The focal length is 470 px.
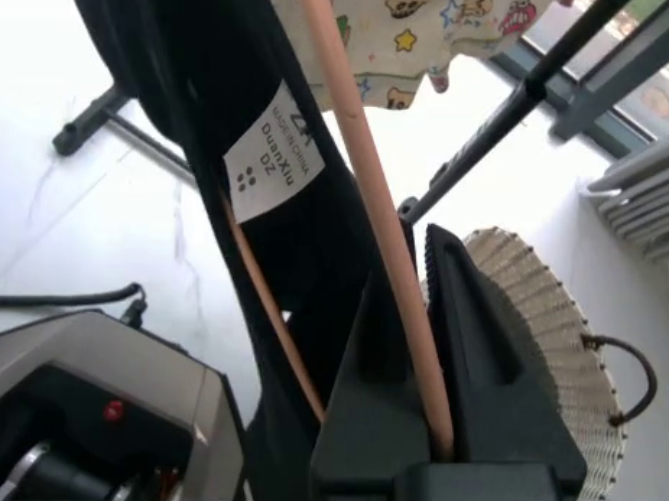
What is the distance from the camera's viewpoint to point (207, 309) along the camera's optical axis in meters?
1.14

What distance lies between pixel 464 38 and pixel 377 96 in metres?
0.13

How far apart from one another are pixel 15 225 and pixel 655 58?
1.54 meters

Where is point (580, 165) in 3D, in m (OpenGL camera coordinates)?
(0.784, 0.273, -1.420)

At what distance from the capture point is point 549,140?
142.2cm

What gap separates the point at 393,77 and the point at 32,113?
1.00 meters

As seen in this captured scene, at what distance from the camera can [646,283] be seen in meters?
1.37

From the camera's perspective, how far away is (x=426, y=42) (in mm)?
572

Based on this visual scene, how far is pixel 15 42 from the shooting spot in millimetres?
1234

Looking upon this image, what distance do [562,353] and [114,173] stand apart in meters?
1.08

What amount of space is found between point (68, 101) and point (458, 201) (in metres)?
1.05

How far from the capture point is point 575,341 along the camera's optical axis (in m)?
0.80

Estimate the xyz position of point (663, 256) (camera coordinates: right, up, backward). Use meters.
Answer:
(1.003, -0.018, -1.327)

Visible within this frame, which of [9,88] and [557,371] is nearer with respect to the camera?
[557,371]

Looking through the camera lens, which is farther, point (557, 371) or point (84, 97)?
point (84, 97)

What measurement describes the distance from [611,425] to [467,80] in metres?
1.13

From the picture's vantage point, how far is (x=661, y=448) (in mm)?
1276

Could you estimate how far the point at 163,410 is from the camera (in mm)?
867

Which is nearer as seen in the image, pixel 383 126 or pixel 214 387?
pixel 214 387

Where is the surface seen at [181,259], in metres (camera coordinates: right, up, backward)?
(-0.361, -0.020, -1.157)

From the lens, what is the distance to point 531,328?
902 mm
